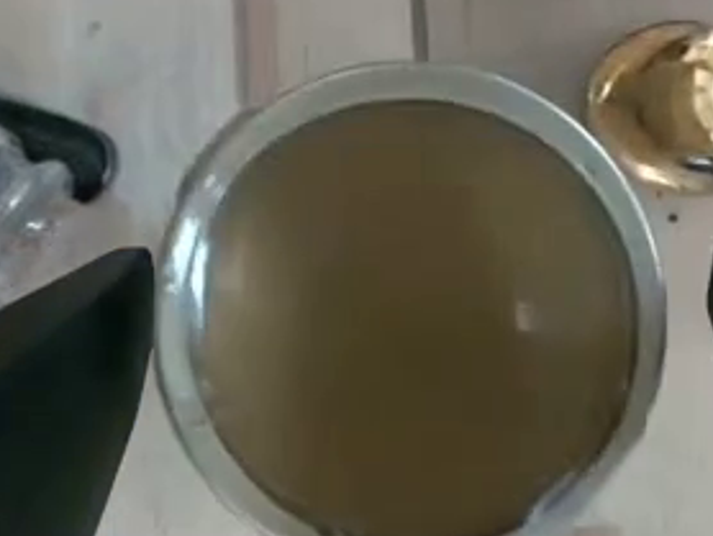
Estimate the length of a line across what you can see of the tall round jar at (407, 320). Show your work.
Physical size ≈ 5.7 cm
Edges: (155, 320), (665, 320)
Size in the image = 665 - 155 = 510 px
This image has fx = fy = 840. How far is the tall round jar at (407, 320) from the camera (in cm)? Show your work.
Distance from the camera = focal length · physical size / size in the image = 840 · 5.7 / 510 = 9.4 cm
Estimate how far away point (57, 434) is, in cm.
8.1
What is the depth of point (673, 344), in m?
0.21
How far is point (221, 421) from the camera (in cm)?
9.2
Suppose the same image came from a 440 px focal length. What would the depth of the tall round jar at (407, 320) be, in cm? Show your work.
Distance from the camera = focal length · physical size / size in the image = 440 · 5.7 / 510 = 4.9 cm
